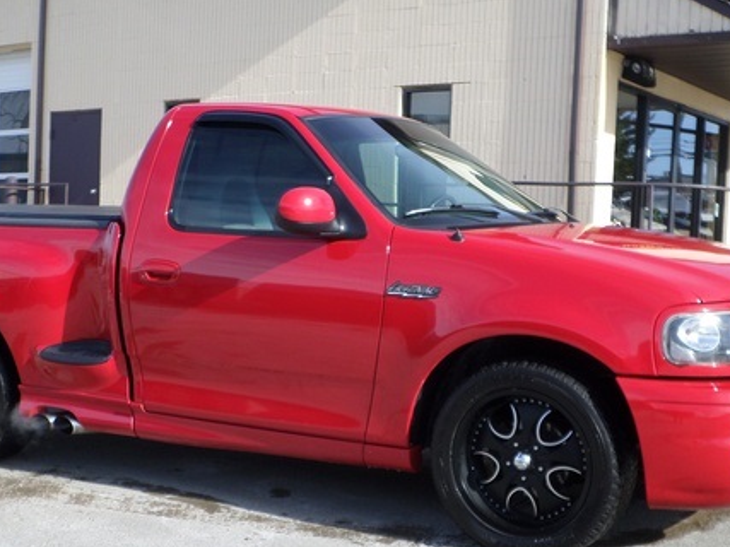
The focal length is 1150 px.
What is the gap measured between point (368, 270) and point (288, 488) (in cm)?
145

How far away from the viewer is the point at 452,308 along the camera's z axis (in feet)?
14.6

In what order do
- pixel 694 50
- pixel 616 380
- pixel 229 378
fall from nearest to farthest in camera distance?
pixel 616 380
pixel 229 378
pixel 694 50

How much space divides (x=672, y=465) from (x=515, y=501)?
0.65m

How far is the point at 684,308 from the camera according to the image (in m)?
4.12

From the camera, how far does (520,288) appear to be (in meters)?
4.35

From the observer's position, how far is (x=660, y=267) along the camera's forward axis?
14.0 ft

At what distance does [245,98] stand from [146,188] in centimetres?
1037

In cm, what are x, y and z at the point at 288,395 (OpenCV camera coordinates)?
(-32, 51, 484)

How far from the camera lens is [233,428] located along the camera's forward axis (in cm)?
502

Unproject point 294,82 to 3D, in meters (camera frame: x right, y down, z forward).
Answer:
(-0.91, -2.47, 15.07)

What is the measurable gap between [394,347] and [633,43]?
8.92 m

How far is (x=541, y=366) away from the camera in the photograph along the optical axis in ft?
14.3

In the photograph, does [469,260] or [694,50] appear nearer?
[469,260]

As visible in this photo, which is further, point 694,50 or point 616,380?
point 694,50

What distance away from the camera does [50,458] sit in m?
6.24

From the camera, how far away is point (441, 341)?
14.7 feet

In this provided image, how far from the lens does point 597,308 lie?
422 centimetres

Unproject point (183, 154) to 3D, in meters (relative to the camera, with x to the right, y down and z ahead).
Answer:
(-0.85, -0.55, 5.40)

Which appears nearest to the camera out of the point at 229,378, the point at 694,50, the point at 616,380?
the point at 616,380

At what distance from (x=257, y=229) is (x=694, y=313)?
191cm

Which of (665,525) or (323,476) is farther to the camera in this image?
(323,476)

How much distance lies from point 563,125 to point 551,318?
903 centimetres
